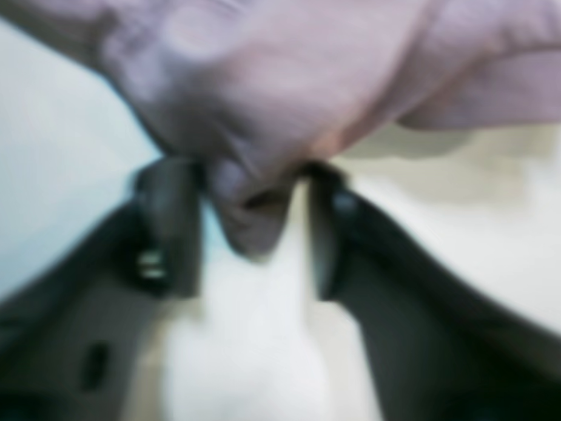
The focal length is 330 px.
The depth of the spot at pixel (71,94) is 0.11m.
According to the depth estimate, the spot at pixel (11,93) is 0.11m from the camera.
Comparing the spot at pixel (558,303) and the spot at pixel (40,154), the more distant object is the spot at pixel (558,303).
